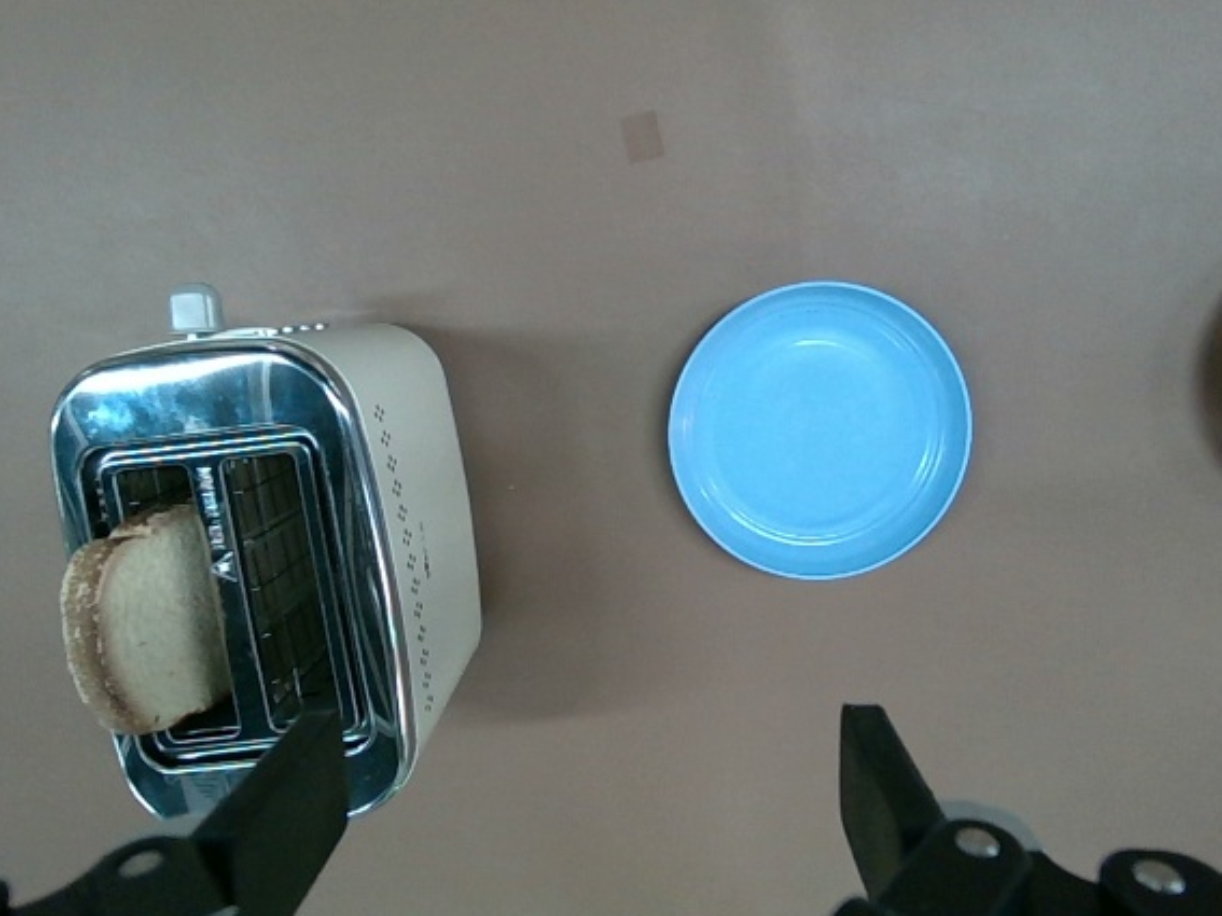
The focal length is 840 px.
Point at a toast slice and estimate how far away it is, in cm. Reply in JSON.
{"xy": [139, 593], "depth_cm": 37.7}
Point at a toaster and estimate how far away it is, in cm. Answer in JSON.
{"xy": [307, 440], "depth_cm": 38.9}
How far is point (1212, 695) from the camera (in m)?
0.595
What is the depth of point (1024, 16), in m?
0.532
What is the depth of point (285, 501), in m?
0.424
